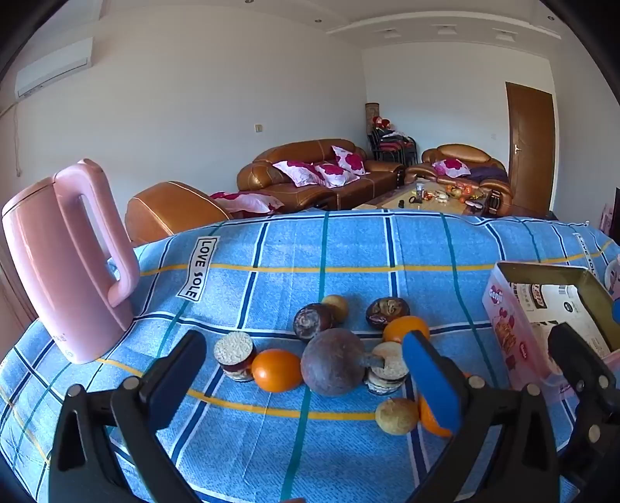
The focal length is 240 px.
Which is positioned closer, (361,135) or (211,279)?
(211,279)

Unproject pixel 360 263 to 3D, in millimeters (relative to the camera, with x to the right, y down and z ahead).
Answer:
(64, -2, 260)

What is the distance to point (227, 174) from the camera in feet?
7.369

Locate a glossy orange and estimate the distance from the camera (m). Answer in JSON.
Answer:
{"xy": [276, 370], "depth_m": 0.156}

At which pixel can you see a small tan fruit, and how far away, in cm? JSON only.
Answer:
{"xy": [396, 416], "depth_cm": 11.8}

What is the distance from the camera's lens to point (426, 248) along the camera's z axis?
0.253 m

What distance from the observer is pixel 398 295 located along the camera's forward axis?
0.769 feet

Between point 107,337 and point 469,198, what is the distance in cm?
210.0

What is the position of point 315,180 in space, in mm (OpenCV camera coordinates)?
(118, -785, 2103)

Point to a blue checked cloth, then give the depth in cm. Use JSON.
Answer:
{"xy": [349, 244], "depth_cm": 27.2}

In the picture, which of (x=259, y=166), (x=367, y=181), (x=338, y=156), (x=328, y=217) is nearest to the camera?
(x=328, y=217)

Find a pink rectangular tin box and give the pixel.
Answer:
(508, 329)

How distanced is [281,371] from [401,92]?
4.566 metres

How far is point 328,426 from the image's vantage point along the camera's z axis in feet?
0.439

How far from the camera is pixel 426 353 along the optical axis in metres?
0.080

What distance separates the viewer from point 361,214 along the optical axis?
293 millimetres

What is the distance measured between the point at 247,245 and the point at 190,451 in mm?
235

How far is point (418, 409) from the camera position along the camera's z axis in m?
0.125

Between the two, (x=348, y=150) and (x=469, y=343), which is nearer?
(x=469, y=343)

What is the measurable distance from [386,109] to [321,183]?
272.1 cm

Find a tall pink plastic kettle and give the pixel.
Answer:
(66, 263)

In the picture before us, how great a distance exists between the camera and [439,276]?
0.238 m
